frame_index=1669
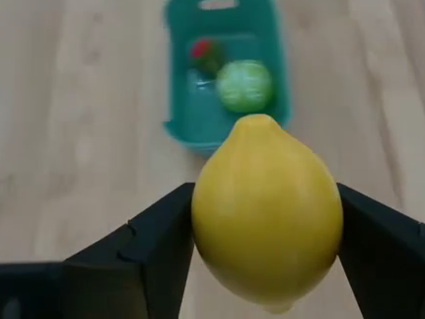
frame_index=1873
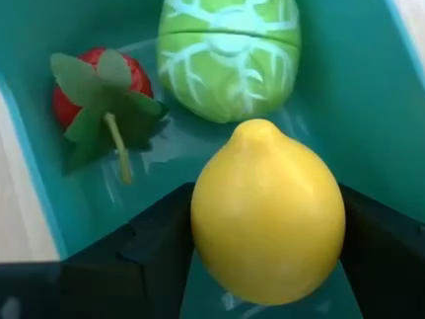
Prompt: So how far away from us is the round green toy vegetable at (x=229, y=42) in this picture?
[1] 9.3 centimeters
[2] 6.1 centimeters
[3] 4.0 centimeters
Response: [1]

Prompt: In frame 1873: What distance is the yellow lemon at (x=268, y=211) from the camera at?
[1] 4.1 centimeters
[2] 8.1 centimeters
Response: [2]

